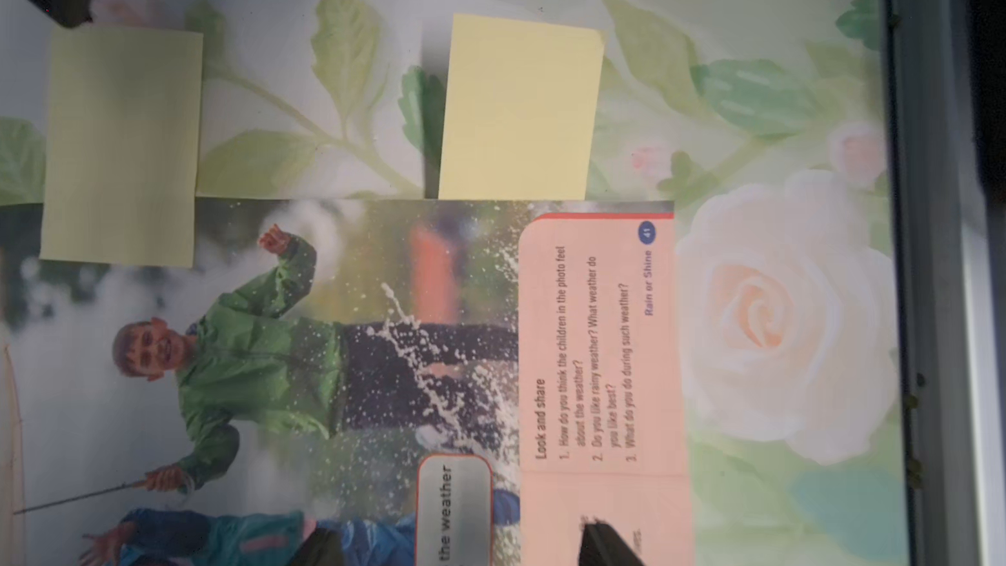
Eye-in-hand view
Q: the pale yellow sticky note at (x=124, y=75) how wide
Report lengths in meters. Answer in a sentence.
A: Edge to edge, the pale yellow sticky note at (x=124, y=75) spans 0.057m.
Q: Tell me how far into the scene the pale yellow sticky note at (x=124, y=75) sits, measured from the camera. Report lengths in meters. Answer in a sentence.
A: The camera's distance to the pale yellow sticky note at (x=124, y=75) comes out to 0.168m.
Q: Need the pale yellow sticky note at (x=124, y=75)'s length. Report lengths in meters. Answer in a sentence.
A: In the real world, the longest dimension of the pale yellow sticky note at (x=124, y=75) is about 0.088m.
